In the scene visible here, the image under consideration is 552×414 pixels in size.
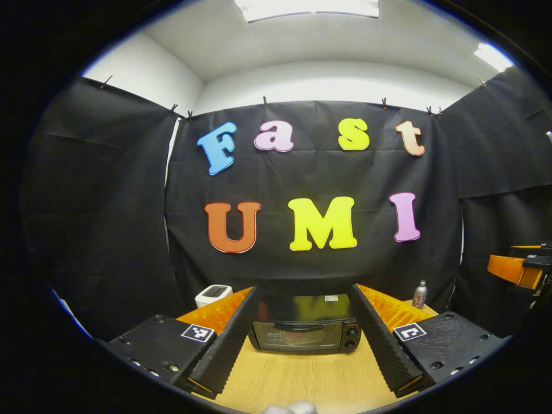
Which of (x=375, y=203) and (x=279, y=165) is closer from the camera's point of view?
(x=375, y=203)

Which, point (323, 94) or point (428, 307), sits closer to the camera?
point (428, 307)

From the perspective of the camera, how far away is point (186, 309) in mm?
869

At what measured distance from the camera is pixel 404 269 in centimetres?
72.8

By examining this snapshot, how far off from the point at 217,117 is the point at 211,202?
647 millimetres

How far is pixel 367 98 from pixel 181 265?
1.645 m

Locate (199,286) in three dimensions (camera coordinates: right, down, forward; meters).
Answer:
(-0.457, 0.498, 0.898)

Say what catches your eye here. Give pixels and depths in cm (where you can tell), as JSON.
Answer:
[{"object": "white toaster", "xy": [213, 294], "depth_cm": 67.4}, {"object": "small black electric oven", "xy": [303, 329], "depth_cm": 38.2}, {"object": "wooden table", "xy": [298, 379]}, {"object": "small can", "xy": [419, 294], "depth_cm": 47.3}]

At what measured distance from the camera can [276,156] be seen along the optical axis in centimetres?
92.7

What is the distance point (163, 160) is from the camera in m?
0.918

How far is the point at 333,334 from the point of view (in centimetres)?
36.9

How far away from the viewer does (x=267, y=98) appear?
107.2cm

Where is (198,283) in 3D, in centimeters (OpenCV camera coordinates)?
(-46.5, 47.9, 90.0)

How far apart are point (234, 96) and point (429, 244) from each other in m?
1.717

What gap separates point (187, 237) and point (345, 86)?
149.4cm

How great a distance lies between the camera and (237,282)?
85.8 cm

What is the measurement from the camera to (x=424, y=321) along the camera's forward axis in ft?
0.172

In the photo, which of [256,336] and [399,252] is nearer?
[256,336]
